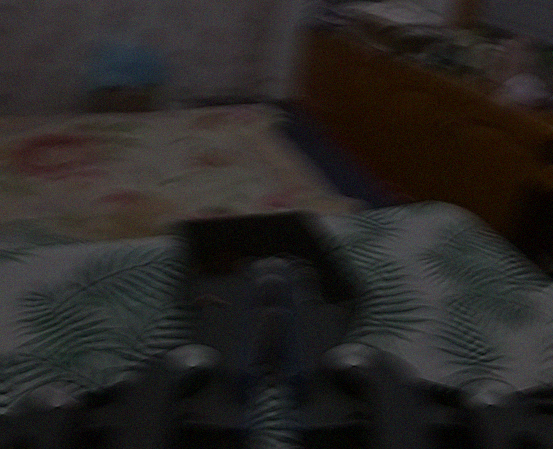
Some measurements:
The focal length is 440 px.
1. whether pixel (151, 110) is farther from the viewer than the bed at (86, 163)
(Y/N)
Y
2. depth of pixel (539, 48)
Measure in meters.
1.53 metres, roughly.
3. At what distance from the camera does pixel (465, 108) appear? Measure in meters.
Pixel (465, 108) sits about 1.44 metres away.
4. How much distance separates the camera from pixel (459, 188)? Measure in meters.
That's 1.52 metres.
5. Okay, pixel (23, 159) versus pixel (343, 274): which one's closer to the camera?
It's pixel (343, 274).
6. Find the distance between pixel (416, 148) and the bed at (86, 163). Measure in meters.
Best guess: 1.25 metres.
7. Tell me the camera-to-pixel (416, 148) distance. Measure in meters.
It's 1.69 metres away.
